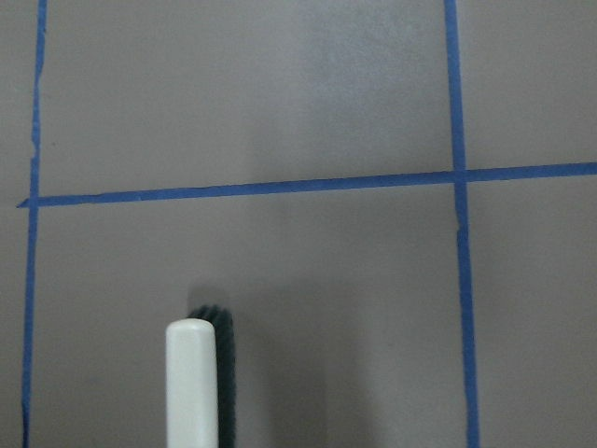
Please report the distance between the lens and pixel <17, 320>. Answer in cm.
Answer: about 41.9 cm
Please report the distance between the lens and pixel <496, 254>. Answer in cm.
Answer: about 35.2 cm
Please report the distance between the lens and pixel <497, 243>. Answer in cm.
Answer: about 35.2 cm
